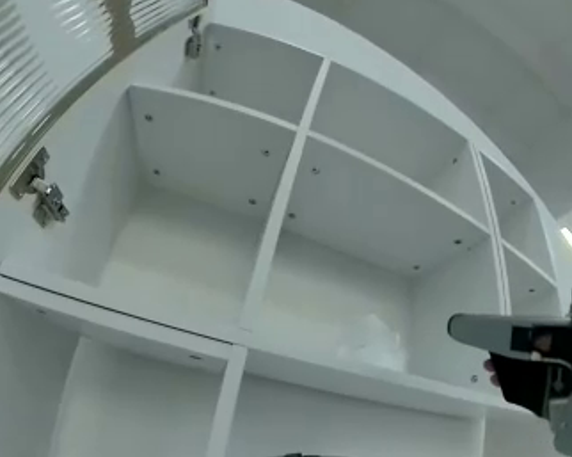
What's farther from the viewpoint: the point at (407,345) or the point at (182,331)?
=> The point at (407,345).
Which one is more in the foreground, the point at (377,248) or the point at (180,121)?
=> The point at (180,121).
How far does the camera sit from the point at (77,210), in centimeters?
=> 35.4 cm.
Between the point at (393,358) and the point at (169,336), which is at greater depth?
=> The point at (393,358).
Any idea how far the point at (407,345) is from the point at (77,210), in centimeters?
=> 69.0 cm.
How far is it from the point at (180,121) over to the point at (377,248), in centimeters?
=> 45.9 cm.
